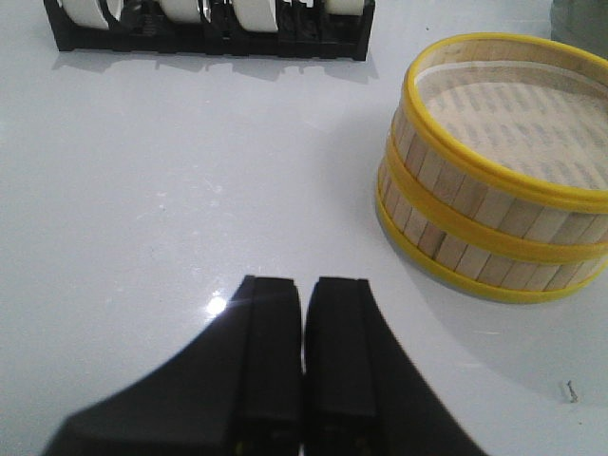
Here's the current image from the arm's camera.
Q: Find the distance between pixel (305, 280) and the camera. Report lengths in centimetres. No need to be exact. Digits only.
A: 39
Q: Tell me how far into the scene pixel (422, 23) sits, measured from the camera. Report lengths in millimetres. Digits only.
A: 736
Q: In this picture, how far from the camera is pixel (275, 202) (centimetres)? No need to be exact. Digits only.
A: 45
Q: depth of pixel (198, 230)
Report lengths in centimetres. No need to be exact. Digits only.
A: 42
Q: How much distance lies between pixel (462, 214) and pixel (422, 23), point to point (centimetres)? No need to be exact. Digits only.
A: 49
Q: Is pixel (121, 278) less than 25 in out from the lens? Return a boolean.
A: True
